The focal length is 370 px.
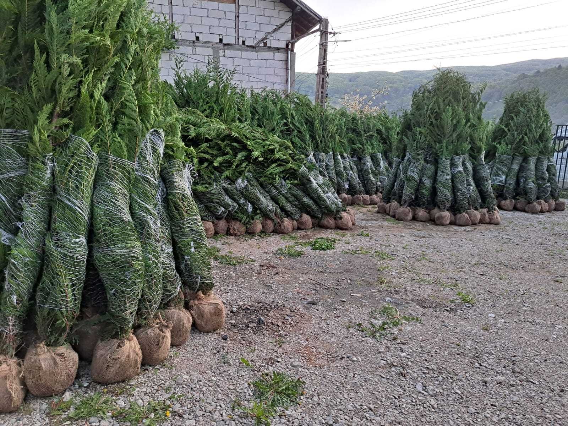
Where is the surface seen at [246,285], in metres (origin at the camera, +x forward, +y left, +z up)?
(4.00, 0.41, -0.79)

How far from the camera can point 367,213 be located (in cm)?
862

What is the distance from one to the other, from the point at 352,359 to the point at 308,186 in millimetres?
3962

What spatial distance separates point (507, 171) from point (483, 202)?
2246 millimetres

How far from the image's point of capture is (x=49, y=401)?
210 centimetres

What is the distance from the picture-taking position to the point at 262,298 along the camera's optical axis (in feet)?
12.2

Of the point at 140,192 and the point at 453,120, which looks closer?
the point at 140,192

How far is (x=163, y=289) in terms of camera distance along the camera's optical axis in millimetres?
2637

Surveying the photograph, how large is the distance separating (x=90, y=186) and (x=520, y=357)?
3.31m

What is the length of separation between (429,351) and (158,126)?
2679 mm

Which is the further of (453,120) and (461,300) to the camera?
(453,120)

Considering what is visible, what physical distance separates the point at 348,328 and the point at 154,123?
2.29m

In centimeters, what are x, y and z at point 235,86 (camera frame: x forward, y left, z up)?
(751, 99, 258)

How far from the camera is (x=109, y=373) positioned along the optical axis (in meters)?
2.23

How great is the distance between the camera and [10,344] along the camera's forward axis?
2.07 meters

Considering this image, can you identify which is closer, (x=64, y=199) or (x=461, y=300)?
(x=64, y=199)

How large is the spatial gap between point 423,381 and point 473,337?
2.87ft

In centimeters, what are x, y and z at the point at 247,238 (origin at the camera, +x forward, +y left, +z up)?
(590, 59, -41)

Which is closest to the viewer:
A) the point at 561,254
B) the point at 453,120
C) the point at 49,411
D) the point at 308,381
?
the point at 49,411

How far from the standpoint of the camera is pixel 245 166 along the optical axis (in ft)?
19.5

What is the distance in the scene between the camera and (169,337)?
2551mm

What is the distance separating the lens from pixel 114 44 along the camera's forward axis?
7.89ft

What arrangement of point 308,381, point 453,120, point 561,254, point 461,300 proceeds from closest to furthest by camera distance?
point 308,381 < point 461,300 < point 561,254 < point 453,120
